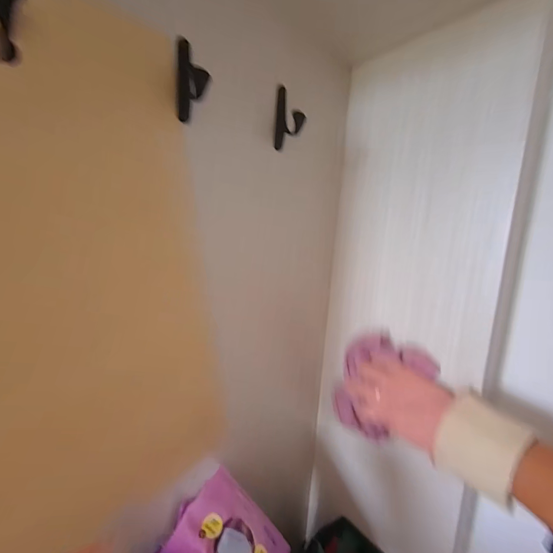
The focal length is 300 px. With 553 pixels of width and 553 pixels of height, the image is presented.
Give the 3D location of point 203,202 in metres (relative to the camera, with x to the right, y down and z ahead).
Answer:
(-0.122, -0.125, 0.499)

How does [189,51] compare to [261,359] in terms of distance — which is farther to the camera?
[261,359]

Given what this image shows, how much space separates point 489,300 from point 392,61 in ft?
1.166

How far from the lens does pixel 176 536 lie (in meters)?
0.359

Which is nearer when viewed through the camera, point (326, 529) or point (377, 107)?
point (377, 107)

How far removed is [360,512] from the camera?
1.634ft

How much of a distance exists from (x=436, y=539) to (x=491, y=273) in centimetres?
37.0

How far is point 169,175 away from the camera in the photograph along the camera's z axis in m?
0.462

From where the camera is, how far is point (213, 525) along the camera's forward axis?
37.2 cm

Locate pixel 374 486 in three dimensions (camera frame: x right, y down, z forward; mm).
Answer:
(157, 337, 479)

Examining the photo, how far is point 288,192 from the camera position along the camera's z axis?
0.549 m

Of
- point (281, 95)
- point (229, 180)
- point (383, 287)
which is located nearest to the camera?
point (281, 95)

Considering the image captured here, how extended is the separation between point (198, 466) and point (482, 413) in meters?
0.388

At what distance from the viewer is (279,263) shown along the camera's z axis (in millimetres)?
559

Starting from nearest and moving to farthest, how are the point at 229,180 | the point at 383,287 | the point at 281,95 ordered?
the point at 281,95 < the point at 383,287 < the point at 229,180

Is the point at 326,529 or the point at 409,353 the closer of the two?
the point at 409,353

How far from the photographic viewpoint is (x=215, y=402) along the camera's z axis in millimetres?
489

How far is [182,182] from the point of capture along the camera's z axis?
475mm

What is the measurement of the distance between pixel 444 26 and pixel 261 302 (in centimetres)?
47.1

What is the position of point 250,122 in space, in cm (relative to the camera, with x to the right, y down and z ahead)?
(-4.4, -25.9, 50.2)

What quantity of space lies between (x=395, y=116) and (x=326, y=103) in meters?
0.131

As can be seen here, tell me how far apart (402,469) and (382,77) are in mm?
576

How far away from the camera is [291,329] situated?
55.0 centimetres
